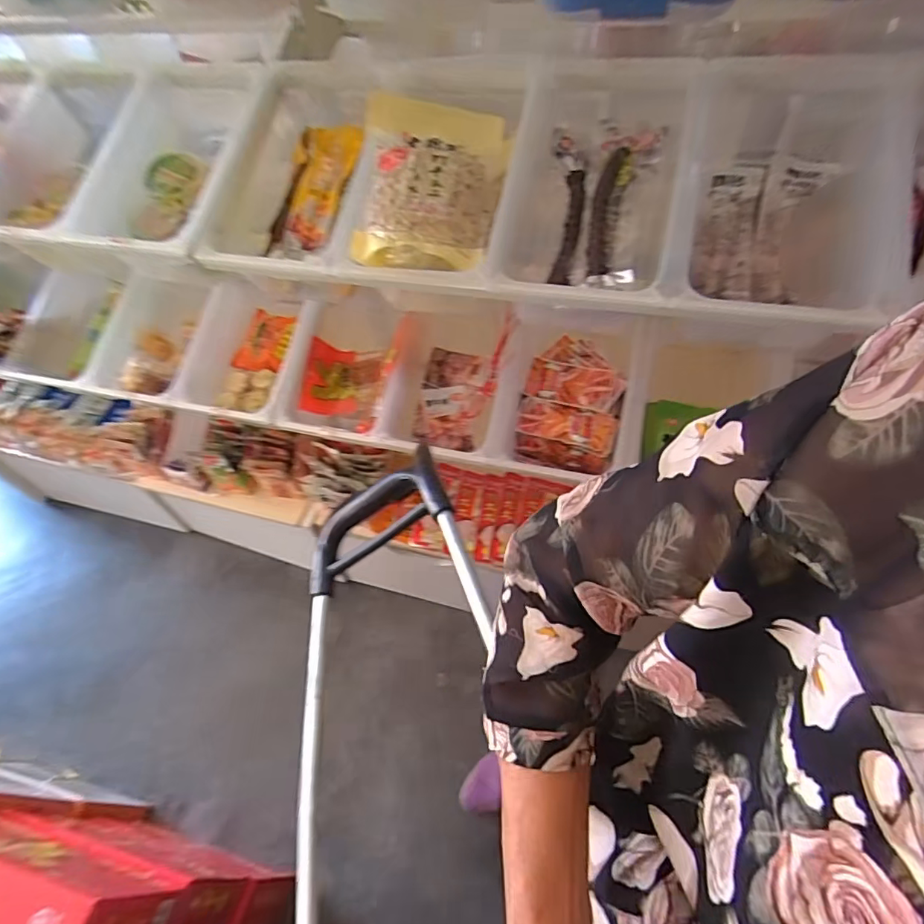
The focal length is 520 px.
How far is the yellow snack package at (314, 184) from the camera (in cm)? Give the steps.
Edges: (337, 126), (292, 259)
Physical size ≈ 19.7 cm
Size in the image = √((337 − 292)² + (259 − 126)²) = 140 px
Distance from the camera = focal length × physical size ÷ size in the image = 520 × 19.7 ÷ 140 = 73.2 cm
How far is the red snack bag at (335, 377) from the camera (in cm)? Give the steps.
Edges: (303, 374), (379, 391)
Physical size ≈ 15.2 cm
Size in the image = √((379 − 303)² + (391 − 374)²) = 78 px
Distance from the camera = focal length × physical size ÷ size in the image = 520 × 15.2 ÷ 78 = 101.3 cm
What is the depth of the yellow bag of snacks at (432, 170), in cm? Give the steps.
Edges: (430, 101), (430, 271)
Physical size ≈ 20.7 cm
Size in the image = 271 − 101 = 170 px
Distance from the camera = focal length × physical size ÷ size in the image = 520 × 20.7 ÷ 170 = 63.3 cm
